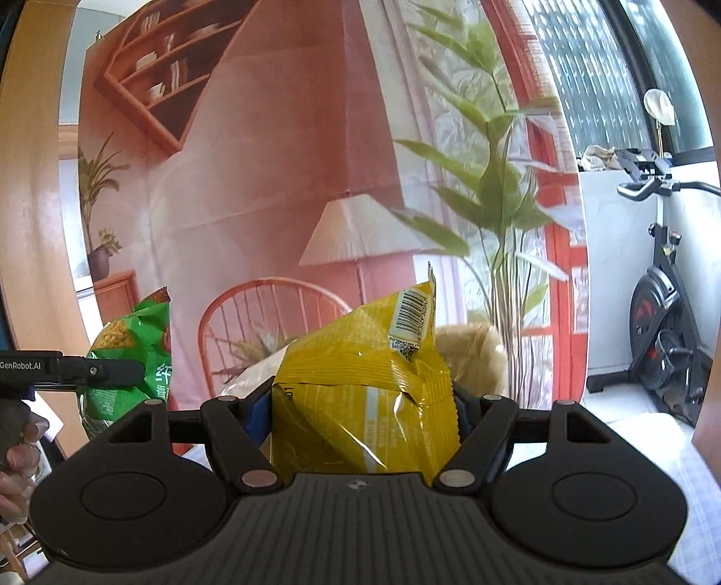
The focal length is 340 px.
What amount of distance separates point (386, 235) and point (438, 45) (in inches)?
16.60

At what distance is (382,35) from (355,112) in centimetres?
19.6

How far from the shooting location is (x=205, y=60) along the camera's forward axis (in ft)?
1.852

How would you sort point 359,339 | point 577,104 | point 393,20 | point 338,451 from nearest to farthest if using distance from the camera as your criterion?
point 338,451 → point 359,339 → point 393,20 → point 577,104

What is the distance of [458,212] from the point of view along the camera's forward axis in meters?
0.604

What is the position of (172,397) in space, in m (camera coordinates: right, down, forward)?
(-0.485, 0.255, 0.759)

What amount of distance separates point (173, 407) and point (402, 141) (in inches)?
32.85

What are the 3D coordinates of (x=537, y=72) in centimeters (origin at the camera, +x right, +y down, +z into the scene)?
(37.7, -47.8, 51.0)

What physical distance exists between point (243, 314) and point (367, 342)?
2.032 feet

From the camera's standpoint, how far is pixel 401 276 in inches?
25.28

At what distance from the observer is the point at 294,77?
56.7 cm

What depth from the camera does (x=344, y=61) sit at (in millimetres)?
551

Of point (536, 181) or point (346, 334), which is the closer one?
point (346, 334)

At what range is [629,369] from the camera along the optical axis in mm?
1139

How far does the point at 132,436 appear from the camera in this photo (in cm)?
6.8

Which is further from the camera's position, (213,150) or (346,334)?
(213,150)

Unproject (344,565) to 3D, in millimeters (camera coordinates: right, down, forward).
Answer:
(-2, 37, 36)

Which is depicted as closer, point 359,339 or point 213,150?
point 359,339

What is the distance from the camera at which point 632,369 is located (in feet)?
3.651

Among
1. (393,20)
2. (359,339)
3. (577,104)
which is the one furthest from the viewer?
(577,104)

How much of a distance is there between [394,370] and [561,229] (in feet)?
2.099

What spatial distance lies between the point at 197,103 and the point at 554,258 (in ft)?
2.737

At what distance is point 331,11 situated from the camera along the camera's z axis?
521 millimetres
